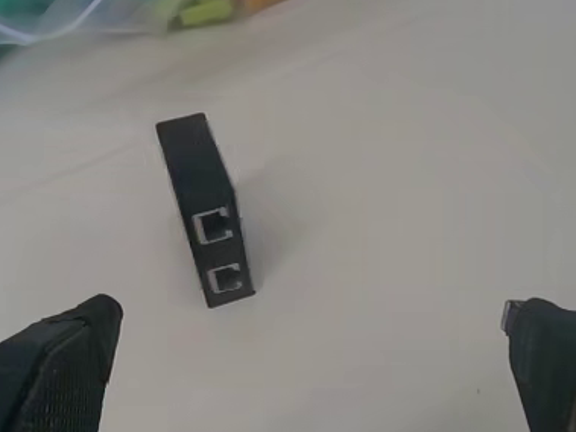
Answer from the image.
Q1. The small black box at pixel <198, 174>: how wide in millimetres? Roughly is fine.
A1. Around 18 mm, I'd say.

Q2. Report the depth value at the small black box at pixel <198, 174>. (Unit: millimetres) Roughly is fine.
A2. I'd say 196 mm.

Q3. I'd like the real length of the small black box at pixel <198, 174>, please. (Unit: millimetres) Roughly is fine.
A3. Maybe 68 mm.

